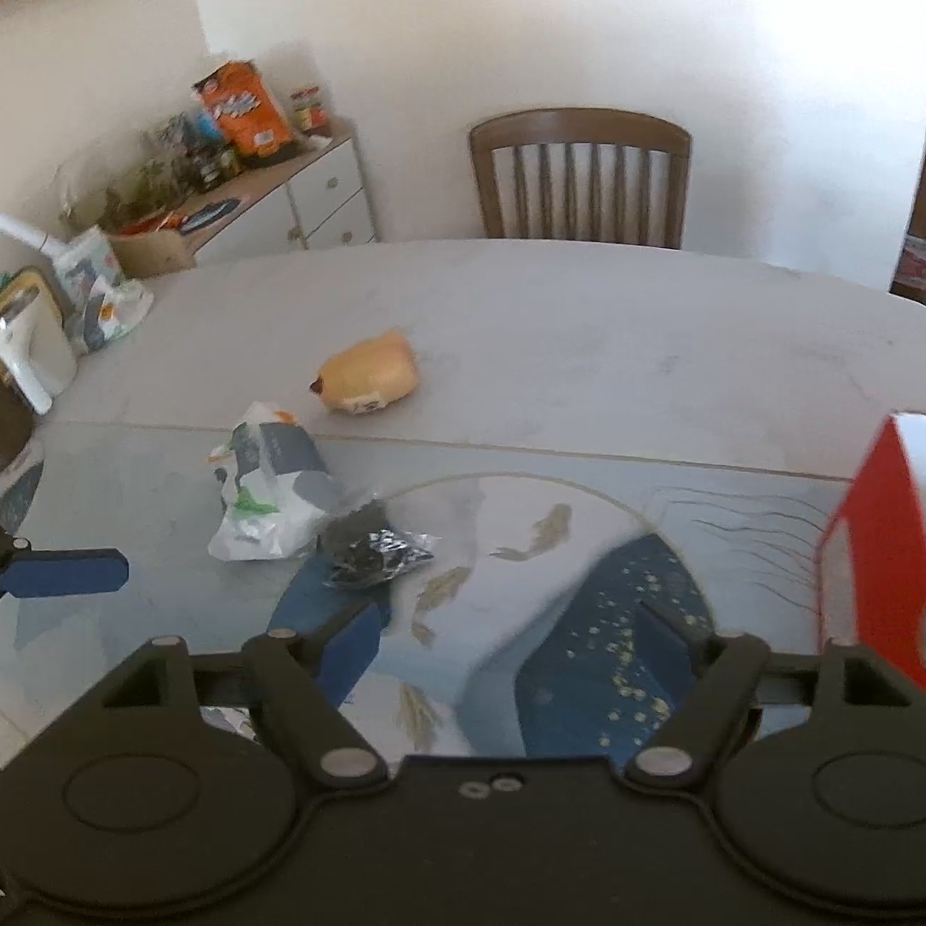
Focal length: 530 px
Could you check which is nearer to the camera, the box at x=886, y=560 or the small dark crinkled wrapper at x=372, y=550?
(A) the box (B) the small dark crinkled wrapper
(A)
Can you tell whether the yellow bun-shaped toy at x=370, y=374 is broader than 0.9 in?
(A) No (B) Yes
(B)
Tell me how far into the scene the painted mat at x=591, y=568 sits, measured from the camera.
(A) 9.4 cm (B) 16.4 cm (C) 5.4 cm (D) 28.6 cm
(D)
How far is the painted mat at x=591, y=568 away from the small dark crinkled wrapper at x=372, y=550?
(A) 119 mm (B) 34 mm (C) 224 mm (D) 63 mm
(A)
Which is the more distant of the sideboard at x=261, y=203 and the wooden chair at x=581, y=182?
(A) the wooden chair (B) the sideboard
(A)
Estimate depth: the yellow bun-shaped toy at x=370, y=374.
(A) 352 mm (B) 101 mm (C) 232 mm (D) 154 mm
(A)
